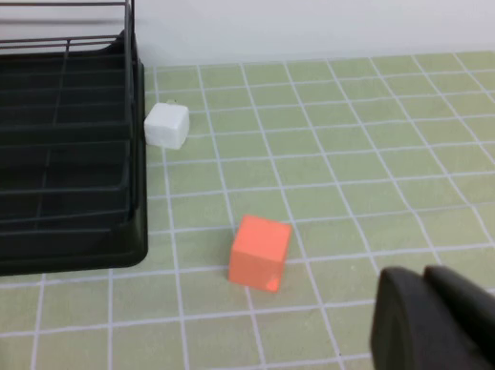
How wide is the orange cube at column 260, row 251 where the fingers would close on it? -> Something like 1.5 inches.
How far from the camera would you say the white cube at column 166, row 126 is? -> 21.5 inches.
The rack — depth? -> The rack sits about 19.2 inches away.
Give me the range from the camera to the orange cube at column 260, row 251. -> Depth: 16.2 inches.
